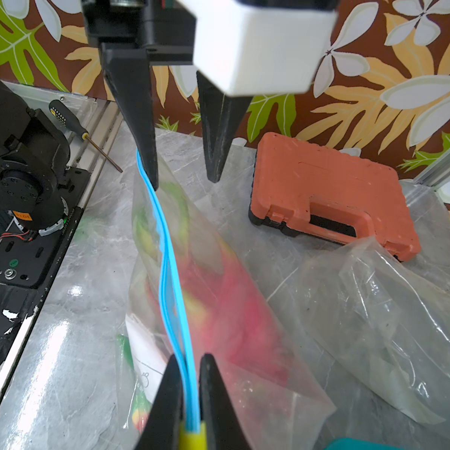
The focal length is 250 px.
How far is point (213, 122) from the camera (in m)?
0.185
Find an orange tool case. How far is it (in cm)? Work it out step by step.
Position in the image: (323, 192)
Edge pixels: (254, 176), (411, 220)
Span in pixels = sqrt((411 - 254)^2 + (220 - 176)^2) = 163 px
Physical span: about 27.0 cm
Depth = focal length * physical span / span in pixels = 250 * 27.0 / 163 = 41.4 cm
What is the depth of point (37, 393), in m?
0.274
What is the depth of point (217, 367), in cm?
8.4
